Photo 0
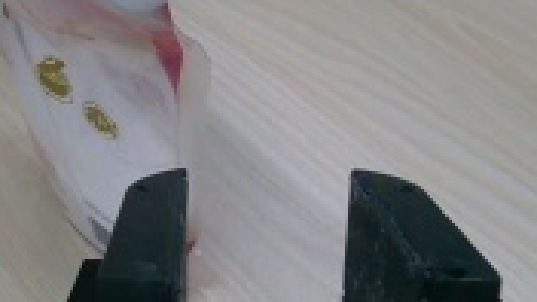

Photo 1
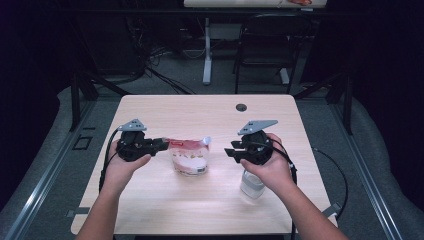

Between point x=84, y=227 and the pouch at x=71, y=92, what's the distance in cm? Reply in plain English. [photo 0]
The distance from point x=84, y=227 to the pouch at x=71, y=92 is 8.0cm.
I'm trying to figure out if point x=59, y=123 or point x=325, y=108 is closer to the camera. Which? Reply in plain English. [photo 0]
Of point x=59, y=123 and point x=325, y=108, the one in front from the camera's view is point x=59, y=123.
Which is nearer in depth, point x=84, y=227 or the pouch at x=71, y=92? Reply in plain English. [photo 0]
Measured from the camera, the closer of point x=84, y=227 and the pouch at x=71, y=92 is the pouch at x=71, y=92.
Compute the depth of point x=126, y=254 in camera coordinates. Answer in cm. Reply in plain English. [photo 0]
Point x=126, y=254 is at a depth of 7.7cm.
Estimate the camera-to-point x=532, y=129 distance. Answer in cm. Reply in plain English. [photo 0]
The range from the camera to point x=532, y=129 is 35.9cm.
